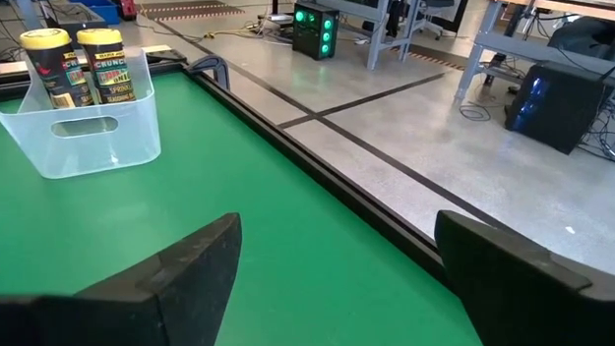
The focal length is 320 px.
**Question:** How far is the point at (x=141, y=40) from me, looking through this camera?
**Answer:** about 3.26 meters

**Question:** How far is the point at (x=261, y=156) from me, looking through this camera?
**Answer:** about 0.41 meters

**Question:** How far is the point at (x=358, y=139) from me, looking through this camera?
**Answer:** about 2.05 meters

